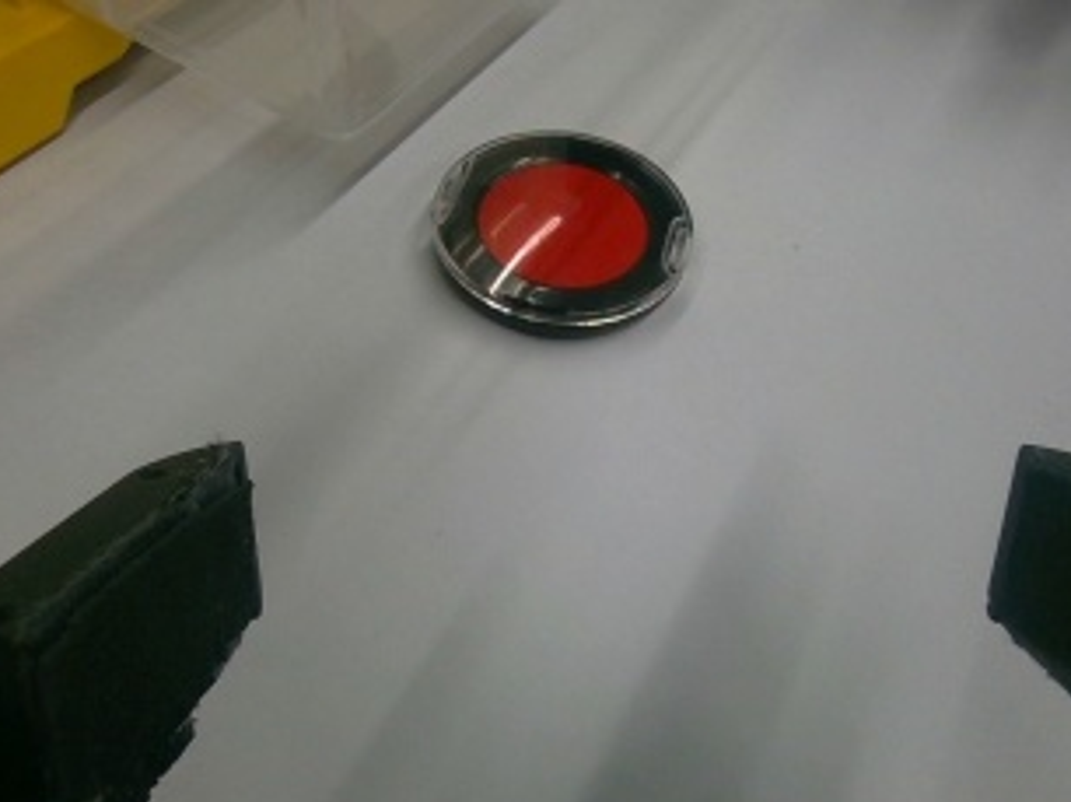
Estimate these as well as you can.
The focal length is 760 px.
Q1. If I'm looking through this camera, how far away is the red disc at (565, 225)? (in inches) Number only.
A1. 7.2

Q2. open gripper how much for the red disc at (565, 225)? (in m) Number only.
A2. 0.040

